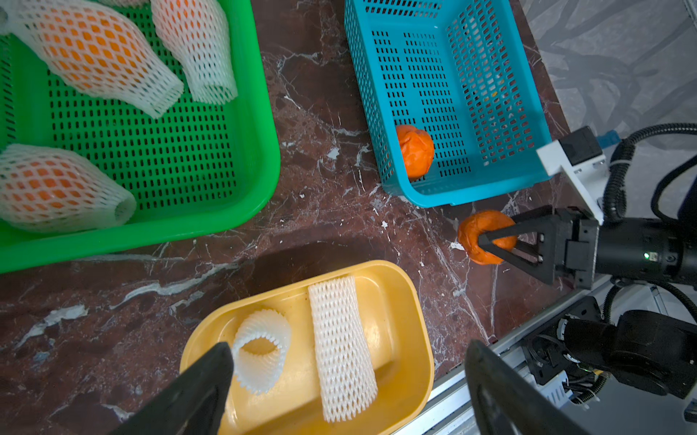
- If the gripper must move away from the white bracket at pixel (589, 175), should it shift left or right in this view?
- left
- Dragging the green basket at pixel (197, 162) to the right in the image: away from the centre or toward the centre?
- toward the centre
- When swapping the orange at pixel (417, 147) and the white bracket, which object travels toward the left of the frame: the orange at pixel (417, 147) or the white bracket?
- the white bracket
